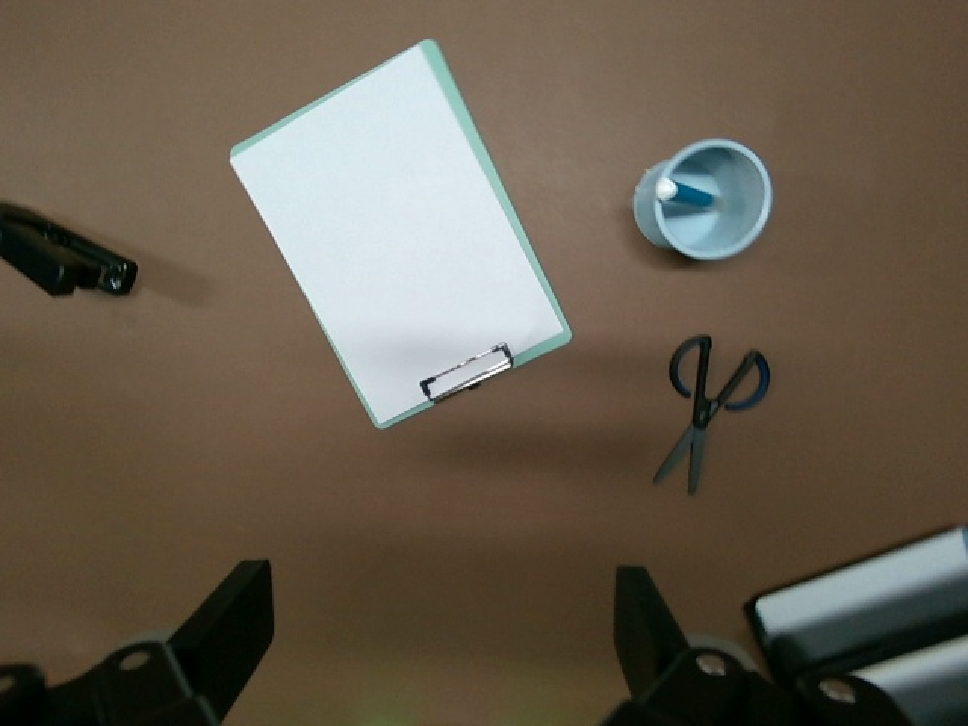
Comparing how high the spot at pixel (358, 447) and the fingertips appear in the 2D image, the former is higher.
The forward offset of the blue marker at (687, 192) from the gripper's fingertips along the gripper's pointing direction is 0.332 m.
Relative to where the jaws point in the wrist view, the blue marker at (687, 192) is 0.163 m up.
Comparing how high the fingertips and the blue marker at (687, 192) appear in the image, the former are lower.
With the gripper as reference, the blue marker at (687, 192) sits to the right.
